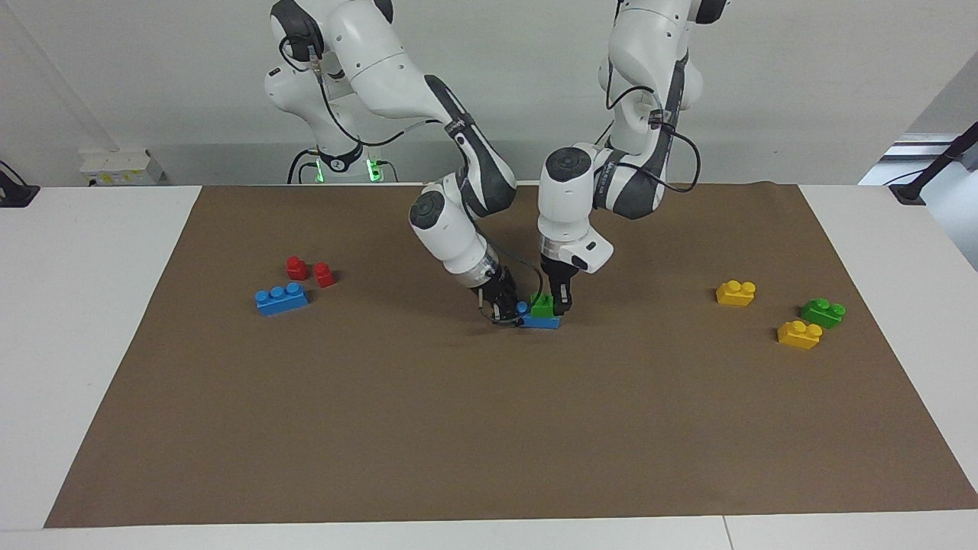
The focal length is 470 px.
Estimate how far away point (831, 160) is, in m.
2.077
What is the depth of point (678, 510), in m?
0.790
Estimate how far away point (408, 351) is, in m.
0.960
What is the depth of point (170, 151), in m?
1.869
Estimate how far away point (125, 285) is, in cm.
103.9
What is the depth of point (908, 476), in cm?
84.1
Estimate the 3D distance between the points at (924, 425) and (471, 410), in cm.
86.6
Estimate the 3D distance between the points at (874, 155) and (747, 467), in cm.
193.7
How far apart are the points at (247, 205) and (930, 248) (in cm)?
169.9
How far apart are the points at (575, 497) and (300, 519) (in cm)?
46.1
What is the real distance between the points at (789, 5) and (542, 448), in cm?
162.8
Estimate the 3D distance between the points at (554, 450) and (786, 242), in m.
0.786
